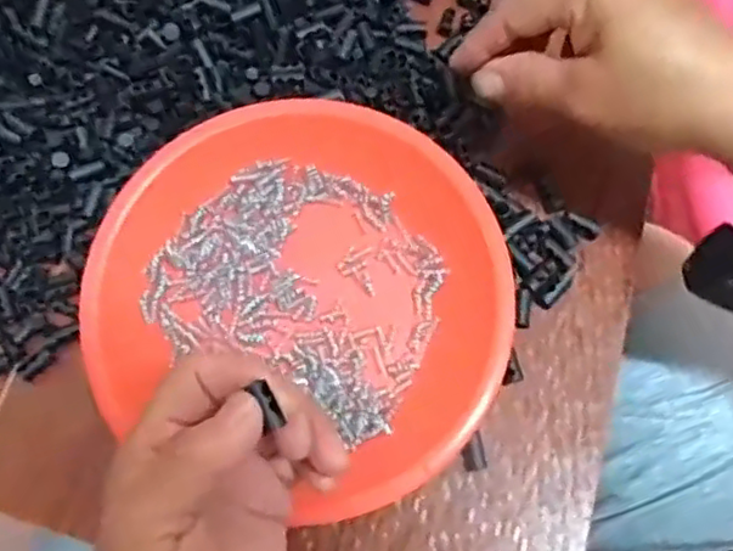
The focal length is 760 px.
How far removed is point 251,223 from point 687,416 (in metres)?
0.270

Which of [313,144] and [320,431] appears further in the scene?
[313,144]

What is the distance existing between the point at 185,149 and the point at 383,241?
0.359 ft

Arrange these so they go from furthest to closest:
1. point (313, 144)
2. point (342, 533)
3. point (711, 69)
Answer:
point (313, 144)
point (342, 533)
point (711, 69)

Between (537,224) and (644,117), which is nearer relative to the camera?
(644,117)

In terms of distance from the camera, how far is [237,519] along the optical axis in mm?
288

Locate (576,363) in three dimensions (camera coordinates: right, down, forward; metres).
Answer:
(0.103, 0.043, 0.371)

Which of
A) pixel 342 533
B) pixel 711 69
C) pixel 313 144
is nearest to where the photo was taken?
pixel 711 69

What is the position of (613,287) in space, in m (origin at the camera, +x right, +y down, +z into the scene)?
(0.124, 0.006, 0.381)

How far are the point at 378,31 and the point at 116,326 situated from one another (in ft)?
0.694

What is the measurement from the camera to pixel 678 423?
0.438m

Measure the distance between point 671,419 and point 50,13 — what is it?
417 millimetres

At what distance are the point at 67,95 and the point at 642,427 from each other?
1.231 feet

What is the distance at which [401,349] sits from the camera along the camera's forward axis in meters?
0.370

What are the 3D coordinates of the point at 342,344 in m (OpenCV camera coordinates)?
(-0.012, 0.033, 0.368)

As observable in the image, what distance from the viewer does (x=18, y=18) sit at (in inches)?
16.06

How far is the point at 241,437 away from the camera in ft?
0.834

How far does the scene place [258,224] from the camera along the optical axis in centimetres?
38.2

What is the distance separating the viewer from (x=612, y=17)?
0.291 meters

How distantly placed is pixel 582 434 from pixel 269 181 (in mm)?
197

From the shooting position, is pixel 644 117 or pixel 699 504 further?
pixel 699 504

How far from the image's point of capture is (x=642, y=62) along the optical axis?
29.0 centimetres

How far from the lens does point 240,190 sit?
1.263 ft
